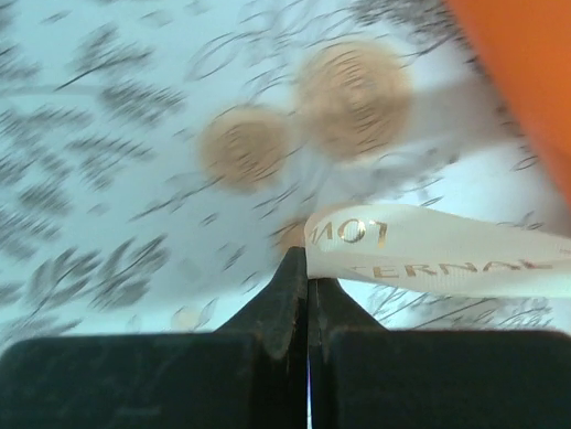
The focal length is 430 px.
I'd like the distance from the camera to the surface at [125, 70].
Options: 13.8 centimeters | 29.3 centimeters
13.8 centimeters
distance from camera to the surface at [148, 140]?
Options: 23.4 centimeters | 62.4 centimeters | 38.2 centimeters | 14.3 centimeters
14.3 centimeters
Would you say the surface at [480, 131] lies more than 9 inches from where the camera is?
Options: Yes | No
No
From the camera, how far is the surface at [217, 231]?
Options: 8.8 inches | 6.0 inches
6.0 inches
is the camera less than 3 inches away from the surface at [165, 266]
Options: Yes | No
No
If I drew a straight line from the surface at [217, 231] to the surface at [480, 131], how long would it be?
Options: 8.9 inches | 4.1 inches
4.1 inches
